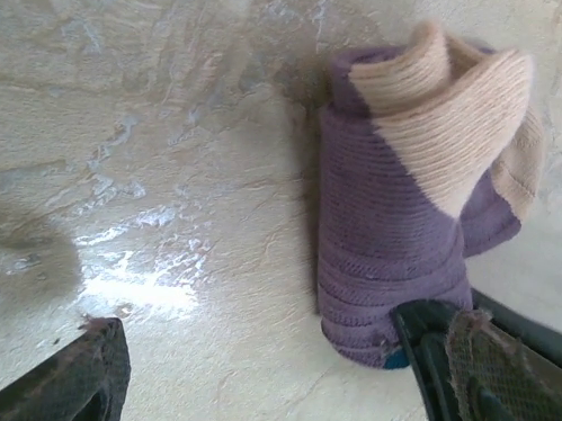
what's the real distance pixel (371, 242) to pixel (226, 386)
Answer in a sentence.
The distance separating pixel (371, 242) and pixel (226, 386) is roughly 0.073 metres.
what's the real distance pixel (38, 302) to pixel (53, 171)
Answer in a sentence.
The distance separating pixel (38, 302) and pixel (53, 171) is roughly 0.032 metres.
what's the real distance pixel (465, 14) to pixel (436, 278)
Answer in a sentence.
The distance separating pixel (465, 14) and pixel (436, 278) is roughly 0.102 metres.
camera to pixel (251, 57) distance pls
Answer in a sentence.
Judging by eye, pixel (251, 57) is 0.115 metres from the camera.
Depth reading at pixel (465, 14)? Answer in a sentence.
Looking through the camera, pixel (465, 14) is about 0.162 metres away.
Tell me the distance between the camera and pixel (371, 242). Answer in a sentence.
The camera is separated from pixel (371, 242) by 0.126 metres.
